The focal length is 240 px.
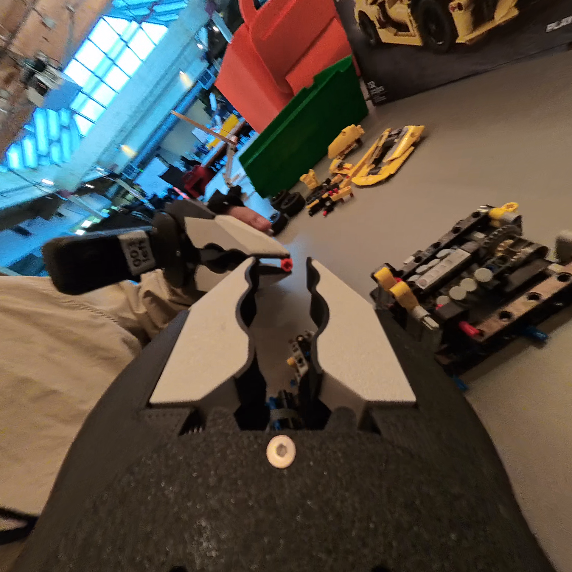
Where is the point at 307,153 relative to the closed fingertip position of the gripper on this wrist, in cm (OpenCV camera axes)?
(4.6, -26.4, 35.4)

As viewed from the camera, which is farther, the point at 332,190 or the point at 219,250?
the point at 332,190

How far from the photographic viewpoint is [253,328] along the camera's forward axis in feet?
1.05

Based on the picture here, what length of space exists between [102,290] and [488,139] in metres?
0.54

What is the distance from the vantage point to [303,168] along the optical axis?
1.716 ft

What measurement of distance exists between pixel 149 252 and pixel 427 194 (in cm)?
29.3

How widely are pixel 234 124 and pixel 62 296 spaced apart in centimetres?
343.1

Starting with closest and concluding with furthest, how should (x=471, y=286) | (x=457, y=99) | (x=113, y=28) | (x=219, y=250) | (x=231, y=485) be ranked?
(x=231, y=485) < (x=471, y=286) < (x=219, y=250) < (x=457, y=99) < (x=113, y=28)

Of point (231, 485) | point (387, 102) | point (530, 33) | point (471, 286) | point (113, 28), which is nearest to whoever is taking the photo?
point (231, 485)

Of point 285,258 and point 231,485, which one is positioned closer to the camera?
point 231,485

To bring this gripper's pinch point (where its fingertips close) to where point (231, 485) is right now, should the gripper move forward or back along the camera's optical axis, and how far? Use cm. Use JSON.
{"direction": "back", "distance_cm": 10.7}

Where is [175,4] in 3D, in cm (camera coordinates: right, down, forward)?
(-222.8, -565.0, 481.9)

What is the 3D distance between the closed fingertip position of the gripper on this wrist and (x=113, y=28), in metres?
7.36

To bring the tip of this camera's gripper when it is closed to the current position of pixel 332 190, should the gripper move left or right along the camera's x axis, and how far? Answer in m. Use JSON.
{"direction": "right", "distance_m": 0.069}

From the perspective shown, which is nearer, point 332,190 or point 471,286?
point 471,286

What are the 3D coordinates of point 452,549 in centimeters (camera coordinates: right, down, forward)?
(2.6, 4.2, 3.8)

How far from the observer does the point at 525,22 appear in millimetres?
253

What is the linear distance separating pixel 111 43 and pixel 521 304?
742.4cm

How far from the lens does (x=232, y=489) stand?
0.04m

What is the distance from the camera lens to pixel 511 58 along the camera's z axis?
0.925ft

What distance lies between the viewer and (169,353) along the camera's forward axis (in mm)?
76

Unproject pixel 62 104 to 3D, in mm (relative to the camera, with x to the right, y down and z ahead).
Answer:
(-3326, -2705, 3569)

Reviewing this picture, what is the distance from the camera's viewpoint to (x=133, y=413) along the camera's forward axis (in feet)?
0.20

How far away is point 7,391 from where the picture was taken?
23.4 cm

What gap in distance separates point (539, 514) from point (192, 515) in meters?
0.15

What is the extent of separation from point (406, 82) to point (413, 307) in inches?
18.04

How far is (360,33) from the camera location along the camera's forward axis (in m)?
0.40
